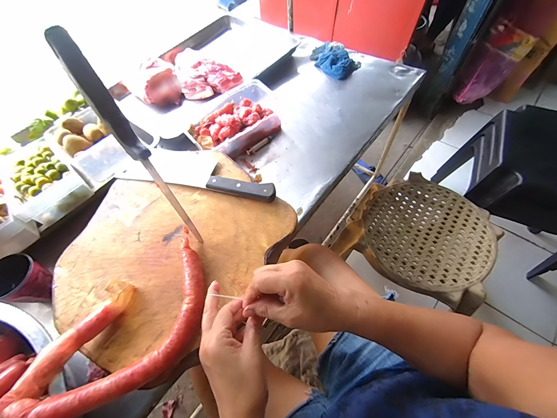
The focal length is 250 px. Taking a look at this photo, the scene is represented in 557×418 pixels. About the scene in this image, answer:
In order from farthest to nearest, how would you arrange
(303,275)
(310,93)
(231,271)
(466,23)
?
(466,23), (310,93), (231,271), (303,275)

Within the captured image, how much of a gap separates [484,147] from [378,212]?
49.9 centimetres

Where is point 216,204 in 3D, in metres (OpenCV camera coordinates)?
(-0.122, -0.009, 0.489)

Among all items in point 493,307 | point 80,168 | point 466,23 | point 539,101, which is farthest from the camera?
point 539,101

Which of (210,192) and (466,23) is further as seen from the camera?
(466,23)

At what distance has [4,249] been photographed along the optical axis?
49.8 centimetres

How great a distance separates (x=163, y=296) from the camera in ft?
1.316

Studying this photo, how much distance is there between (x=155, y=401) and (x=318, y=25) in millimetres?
1844

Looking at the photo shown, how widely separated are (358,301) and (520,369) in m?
0.158

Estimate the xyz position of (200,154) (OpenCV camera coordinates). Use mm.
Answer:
(-176, -124, 563)

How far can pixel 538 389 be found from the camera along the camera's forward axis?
22.2cm

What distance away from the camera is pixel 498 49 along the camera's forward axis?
4.274 ft

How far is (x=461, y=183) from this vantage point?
1.255 meters

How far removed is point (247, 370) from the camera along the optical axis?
264 millimetres

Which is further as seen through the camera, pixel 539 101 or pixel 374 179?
pixel 539 101

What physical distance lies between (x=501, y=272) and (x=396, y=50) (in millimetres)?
1171

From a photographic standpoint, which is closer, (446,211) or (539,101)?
(446,211)

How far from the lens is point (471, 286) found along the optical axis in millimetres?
682

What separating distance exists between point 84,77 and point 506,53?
1922mm

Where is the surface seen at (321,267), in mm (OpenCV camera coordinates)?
(103, 139, 597)

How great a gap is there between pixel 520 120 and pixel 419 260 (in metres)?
0.600

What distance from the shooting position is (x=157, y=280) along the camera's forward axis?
415mm

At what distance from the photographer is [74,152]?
63.4 centimetres
